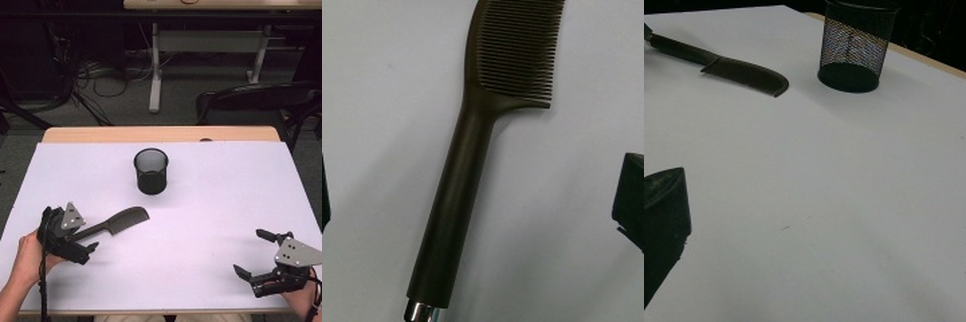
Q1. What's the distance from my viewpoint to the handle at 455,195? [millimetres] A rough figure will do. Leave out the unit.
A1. 133

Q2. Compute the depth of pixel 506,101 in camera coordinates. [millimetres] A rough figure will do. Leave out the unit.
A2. 153

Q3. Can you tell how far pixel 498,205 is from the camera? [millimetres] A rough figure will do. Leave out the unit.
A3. 146

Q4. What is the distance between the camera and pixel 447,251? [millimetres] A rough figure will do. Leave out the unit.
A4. 126

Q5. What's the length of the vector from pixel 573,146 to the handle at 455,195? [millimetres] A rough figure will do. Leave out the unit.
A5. 64

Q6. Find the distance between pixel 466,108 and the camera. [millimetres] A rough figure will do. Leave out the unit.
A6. 150

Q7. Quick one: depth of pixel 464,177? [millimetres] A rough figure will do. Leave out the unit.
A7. 137

